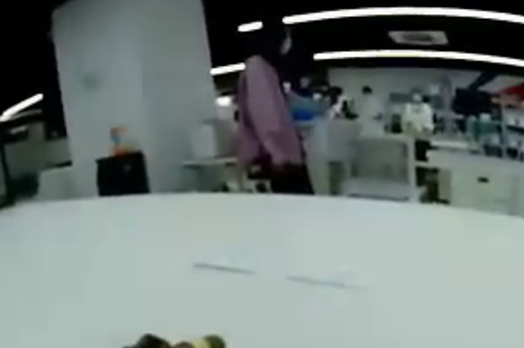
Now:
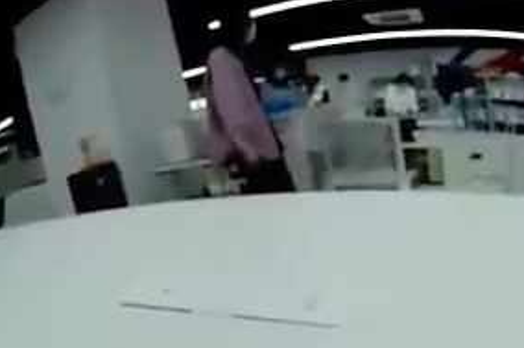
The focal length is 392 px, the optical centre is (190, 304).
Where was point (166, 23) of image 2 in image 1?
[201, 22]
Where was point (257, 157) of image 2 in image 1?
[283, 162]
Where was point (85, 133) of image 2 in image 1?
[117, 122]
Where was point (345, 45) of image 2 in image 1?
[369, 59]
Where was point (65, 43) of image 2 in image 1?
[103, 32]
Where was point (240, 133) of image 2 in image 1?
[271, 139]
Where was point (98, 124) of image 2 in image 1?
[129, 114]
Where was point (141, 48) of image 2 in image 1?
[175, 45]
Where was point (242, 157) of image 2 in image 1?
[269, 160]
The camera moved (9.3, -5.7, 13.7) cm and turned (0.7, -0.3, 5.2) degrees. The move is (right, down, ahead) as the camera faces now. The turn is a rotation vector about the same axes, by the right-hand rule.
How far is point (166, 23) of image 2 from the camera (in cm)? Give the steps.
Same point in image 1: (201, 22)
Lens distortion: too large to triangulate
Depth by eye ≈ 291.1 cm
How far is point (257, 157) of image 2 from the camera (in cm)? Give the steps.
Same point in image 1: (283, 162)
Lens distortion: too large to triangulate
Depth by eye ≈ 170.3 cm
